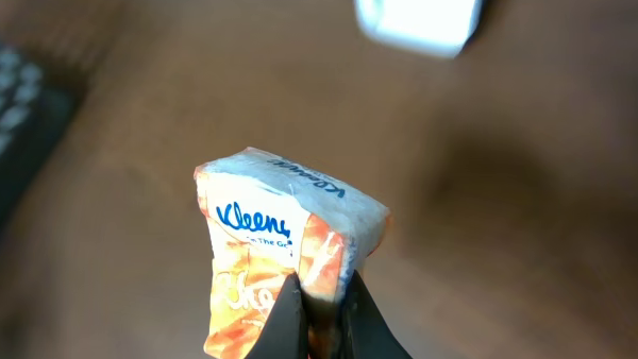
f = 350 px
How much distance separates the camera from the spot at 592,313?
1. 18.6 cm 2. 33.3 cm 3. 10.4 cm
1
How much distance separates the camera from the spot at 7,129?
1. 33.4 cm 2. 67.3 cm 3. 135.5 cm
1
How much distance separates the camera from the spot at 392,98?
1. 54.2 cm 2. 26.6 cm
2
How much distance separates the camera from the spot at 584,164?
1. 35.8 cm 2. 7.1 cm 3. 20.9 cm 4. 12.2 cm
3
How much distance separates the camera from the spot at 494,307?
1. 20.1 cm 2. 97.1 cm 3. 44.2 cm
1
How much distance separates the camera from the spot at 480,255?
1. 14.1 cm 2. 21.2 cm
2
